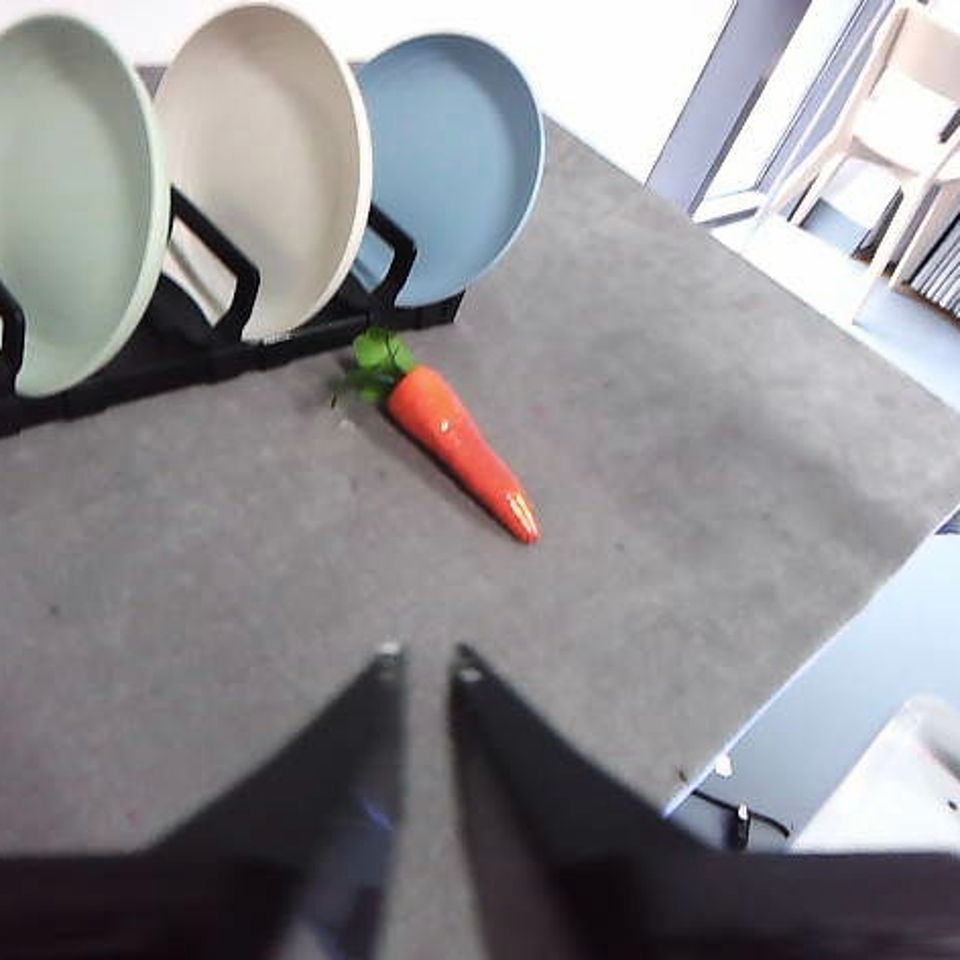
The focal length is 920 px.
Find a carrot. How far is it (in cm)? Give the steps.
Pixel: (424, 405)
Endpoints: (356, 344), (531, 505)
Size in pixels = sqrt((531 - 356)^2 + (505 - 344)^2) = 238 px
Actual size: about 16.3 cm
Depth = focal length * actual size / size in pixels = 920 * 16.3 / 238 = 63.0 cm
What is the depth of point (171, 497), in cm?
51.6
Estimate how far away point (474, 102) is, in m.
0.676
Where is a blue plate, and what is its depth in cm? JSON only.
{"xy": [456, 121], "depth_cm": 68.4}
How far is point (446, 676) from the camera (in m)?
0.488
